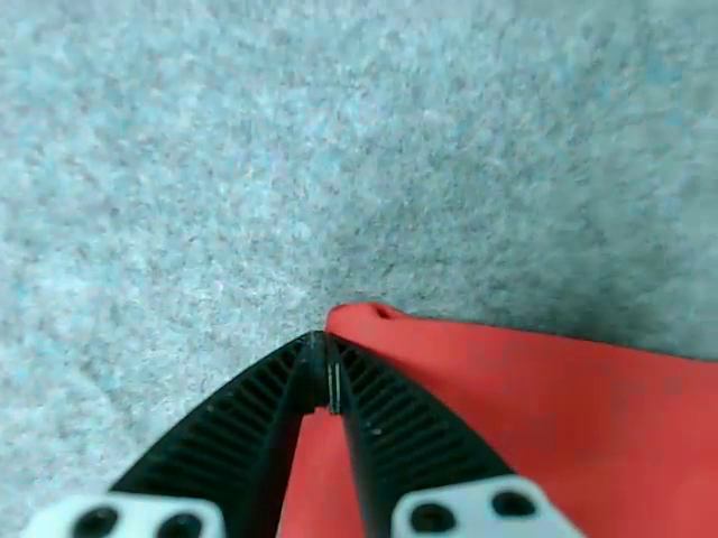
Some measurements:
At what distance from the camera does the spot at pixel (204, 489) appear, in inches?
3.2 in
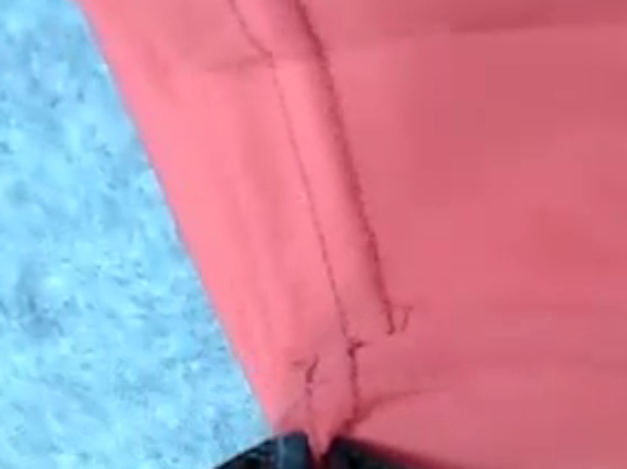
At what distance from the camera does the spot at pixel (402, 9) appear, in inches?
5.4 in
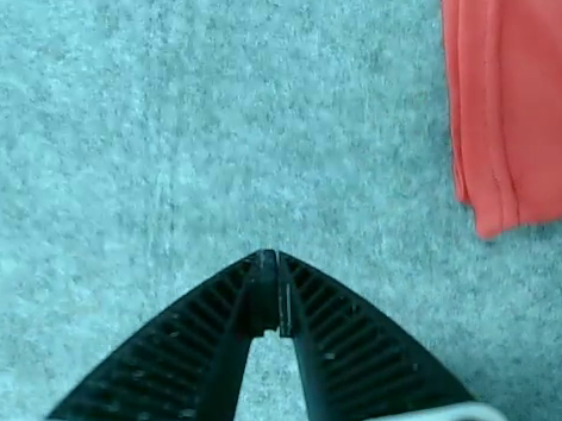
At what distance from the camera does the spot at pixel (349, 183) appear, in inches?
8.8 in
